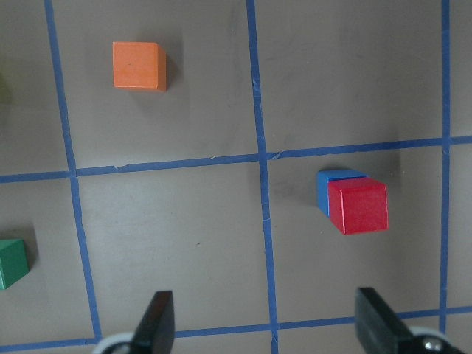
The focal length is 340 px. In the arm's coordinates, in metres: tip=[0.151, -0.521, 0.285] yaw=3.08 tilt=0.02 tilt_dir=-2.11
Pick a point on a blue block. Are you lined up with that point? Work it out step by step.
Blue block: pixel (325, 177)
Spot straight below the gripper: (245, 200)
Offset right in the picture ≈ 0.095 m
Offset up in the picture ≈ 0.032 m
Picture right, in the arm's axes = (cos(yaw), sin(yaw)) = (cos(3.08), sin(3.08)) = (-0.998, 0.062)
Picture up, in the arm's axes = (-sin(yaw), cos(yaw)) = (-0.062, -0.998)
Move = offset right × picture right + offset up × picture up = 0.095 × (-0.998, 0.062) + 0.032 × (-0.062, -0.998) = (-0.097, -0.026) m
Goal = tip + move = (0.151, -0.521) + (-0.097, -0.026) = (0.054, -0.547) m
Length of the move = √((-0.097)² + (-0.026)²) = 0.100 m
Lined up (within 0.02 m)? 0.100 ≥ 0.02, so no
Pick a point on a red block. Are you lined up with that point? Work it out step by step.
Red block: pixel (358, 199)
Spot straight below the gripper: (245, 200)
Offset right in the picture ≈ 0.113 m
Offset up in the picture ≈ 0.014 m
Picture right, in the arm's axes = (cos(yaw), sin(yaw)) = (cos(3.08), sin(3.08)) = (-0.998, 0.062)
Picture up, in the arm's axes = (-sin(yaw), cos(yaw)) = (-0.062, -0.998)
Move = offset right × picture right + offset up × picture up = 0.113 × (-0.998, 0.062) + 0.014 × (-0.062, -0.998) = (-0.114, -0.007) m
Goal = tip + move = (0.151, -0.521) + (-0.114, -0.007) = (0.037, -0.528) m
Length of the move = √((-0.114)² + (-0.007)²) = 0.114 m
Lined up (within 0.02 m)? 0.114 ≥ 0.02, so no
